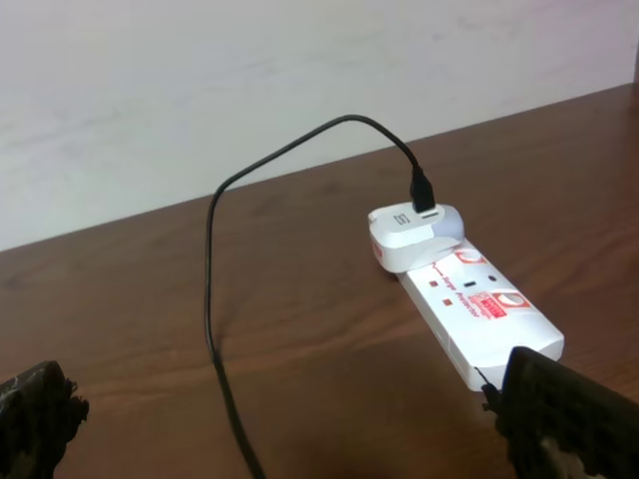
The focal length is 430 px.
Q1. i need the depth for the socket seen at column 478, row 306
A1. ~30.8 cm

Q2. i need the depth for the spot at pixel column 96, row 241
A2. ~56.5 cm

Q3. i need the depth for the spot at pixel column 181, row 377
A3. ~33.0 cm

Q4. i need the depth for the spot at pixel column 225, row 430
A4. ~28.2 cm

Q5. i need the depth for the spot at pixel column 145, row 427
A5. ~29.5 cm

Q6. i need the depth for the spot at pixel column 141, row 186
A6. ~58.3 cm

